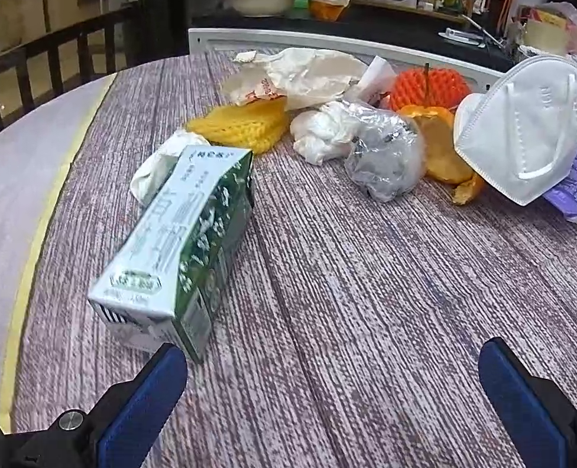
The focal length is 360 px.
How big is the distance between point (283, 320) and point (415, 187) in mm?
158

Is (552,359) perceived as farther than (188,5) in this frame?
No

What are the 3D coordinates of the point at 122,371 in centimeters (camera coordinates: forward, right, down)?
(15.8, -8.5, 6.7)

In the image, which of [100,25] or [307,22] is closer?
[307,22]

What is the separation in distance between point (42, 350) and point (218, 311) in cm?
10.8

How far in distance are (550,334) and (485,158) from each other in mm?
122

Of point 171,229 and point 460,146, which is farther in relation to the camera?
point 460,146

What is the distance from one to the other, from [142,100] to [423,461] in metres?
0.476

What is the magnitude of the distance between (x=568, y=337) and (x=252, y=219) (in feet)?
0.716

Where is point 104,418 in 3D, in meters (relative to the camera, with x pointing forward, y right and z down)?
(0.072, -0.046, 0.044)

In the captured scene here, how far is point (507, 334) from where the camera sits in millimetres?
168

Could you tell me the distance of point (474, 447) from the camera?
0.410 feet

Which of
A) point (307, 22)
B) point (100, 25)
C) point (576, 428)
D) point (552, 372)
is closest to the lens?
point (576, 428)

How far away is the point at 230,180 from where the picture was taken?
0.193 metres

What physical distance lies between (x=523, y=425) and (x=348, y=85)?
298 mm

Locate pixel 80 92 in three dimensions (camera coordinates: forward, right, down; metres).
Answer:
(0.483, -0.341, -0.224)

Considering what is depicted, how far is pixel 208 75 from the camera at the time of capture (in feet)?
1.613

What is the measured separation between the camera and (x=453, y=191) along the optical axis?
27.1 centimetres

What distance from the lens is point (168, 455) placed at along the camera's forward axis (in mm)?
128

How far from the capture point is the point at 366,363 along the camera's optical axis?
0.163m

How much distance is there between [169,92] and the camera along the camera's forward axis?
440mm

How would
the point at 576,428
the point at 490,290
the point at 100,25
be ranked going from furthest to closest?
the point at 100,25, the point at 490,290, the point at 576,428

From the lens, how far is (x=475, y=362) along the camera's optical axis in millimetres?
158
